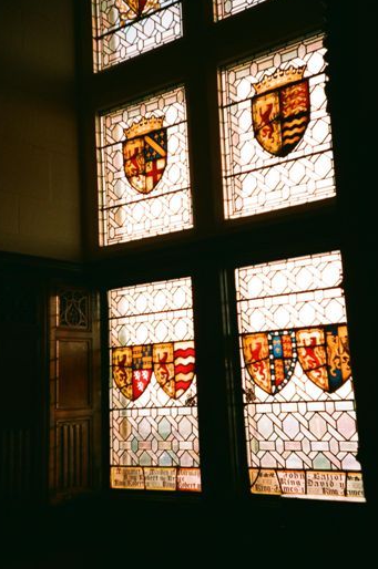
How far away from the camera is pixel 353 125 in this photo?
705mm

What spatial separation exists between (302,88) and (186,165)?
1180mm

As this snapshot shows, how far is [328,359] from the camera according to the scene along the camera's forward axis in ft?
12.6

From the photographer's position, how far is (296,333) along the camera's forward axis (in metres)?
4.03

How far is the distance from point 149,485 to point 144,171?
2.85 m

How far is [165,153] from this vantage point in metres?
5.01

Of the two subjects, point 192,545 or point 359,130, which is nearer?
point 359,130

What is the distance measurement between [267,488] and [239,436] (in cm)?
43

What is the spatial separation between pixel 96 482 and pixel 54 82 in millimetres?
3838

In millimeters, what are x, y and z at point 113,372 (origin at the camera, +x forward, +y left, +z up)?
(4985, 702, -821)

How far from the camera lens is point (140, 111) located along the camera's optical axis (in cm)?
527

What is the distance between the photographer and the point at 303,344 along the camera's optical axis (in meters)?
3.98

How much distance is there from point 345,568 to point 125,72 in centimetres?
508

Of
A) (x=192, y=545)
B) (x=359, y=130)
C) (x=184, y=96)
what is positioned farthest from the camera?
(x=184, y=96)

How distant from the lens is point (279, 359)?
4072mm

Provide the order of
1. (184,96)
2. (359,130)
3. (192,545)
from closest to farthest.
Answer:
(359,130)
(192,545)
(184,96)

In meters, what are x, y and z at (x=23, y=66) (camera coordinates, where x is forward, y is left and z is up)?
(5.11, 1.55, 2.04)

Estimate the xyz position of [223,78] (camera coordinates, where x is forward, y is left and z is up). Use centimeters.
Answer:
(478, -30, 181)

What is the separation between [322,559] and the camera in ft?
11.2

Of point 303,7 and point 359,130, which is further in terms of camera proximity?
point 303,7

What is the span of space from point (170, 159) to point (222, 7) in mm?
1415

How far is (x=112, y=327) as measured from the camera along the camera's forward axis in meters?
5.09

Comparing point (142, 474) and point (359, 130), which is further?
point (142, 474)
